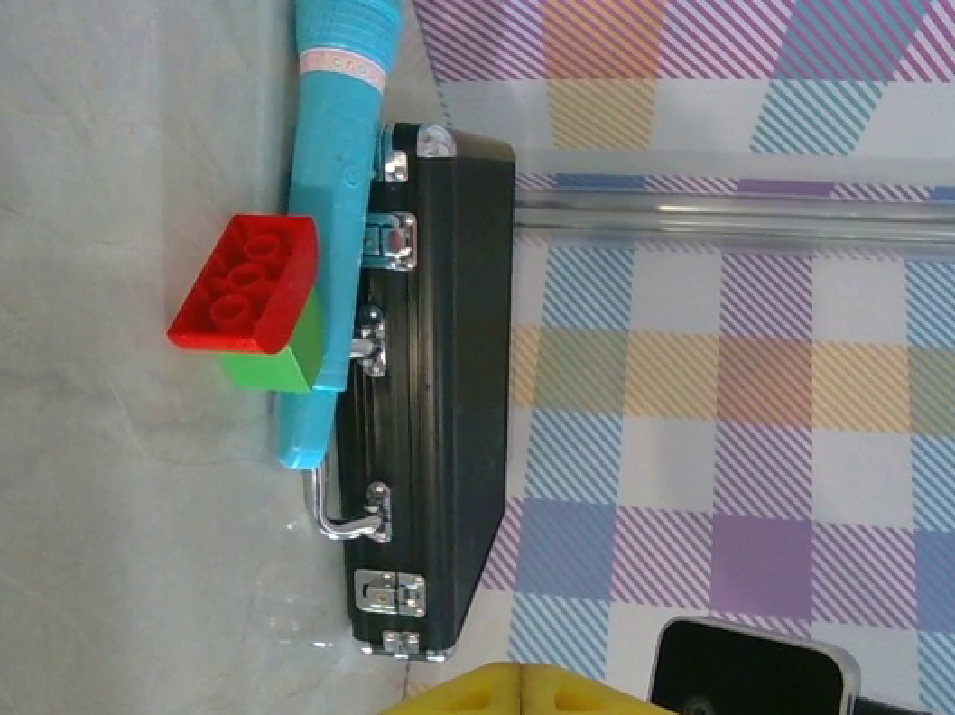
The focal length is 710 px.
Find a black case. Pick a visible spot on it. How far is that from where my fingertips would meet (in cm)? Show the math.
Where the fingertips would meet: at (521, 703), depth ≈ 9.3 cm
Black case: at (423, 425), depth ≈ 37.1 cm
Ahead = object depth − fingertip depth = 37.1 − 9.3 = 27.8 cm
Right of the fingertips ≈ -4.9 cm
Down from the fingertips ≈ -4.1 cm
Total distance = √(ahead² + right² + down²) = √(27.8² + (-4.9)² + (-4.1)²) = 28.5 cm
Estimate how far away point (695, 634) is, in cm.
16.8
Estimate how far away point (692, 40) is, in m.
0.522
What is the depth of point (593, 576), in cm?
65.0
